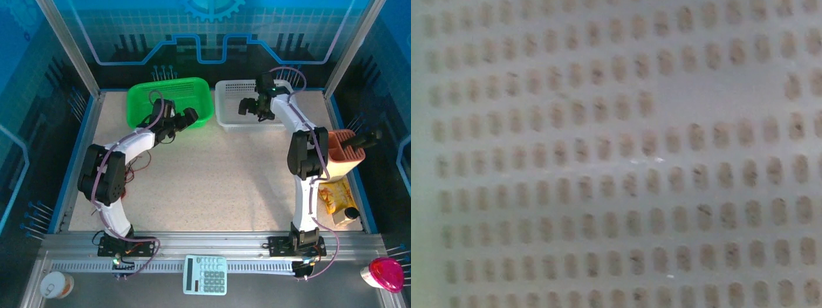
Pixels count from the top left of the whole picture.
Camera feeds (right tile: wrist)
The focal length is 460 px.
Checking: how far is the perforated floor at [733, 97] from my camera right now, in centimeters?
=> 17.7 cm
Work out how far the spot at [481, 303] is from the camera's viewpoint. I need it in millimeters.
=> 207 mm
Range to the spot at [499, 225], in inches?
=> 8.0 in
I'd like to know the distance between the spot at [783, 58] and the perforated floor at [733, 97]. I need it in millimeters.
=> 24 mm
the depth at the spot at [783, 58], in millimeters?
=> 173 mm
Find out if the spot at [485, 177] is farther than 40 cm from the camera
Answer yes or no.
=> no
